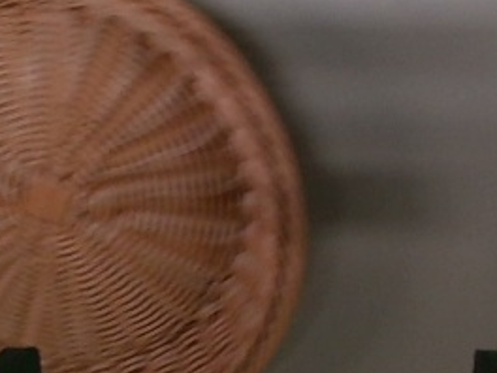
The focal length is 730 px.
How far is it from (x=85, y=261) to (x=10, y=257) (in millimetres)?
46

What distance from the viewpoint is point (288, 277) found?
37.9 centimetres

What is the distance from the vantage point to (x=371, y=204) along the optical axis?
0.42 m

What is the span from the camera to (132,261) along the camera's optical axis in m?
0.44

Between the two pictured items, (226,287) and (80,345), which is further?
(80,345)

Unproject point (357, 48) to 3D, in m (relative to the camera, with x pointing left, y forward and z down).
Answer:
(-0.059, 0.388, -0.075)

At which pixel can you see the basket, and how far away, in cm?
[20,191], 43.3 cm

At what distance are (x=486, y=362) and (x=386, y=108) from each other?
0.893 ft

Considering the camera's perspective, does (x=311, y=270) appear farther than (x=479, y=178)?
Yes

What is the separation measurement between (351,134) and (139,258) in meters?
0.14

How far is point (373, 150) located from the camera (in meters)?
0.41

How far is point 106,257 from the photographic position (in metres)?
0.44

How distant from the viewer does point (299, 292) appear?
1.457ft

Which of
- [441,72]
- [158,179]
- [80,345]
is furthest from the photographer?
[80,345]

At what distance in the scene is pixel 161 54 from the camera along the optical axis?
389 millimetres

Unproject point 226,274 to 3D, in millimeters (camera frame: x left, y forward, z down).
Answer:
(11, 427, 49)

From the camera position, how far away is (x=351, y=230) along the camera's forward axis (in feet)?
1.40

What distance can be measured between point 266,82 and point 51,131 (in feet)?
0.40
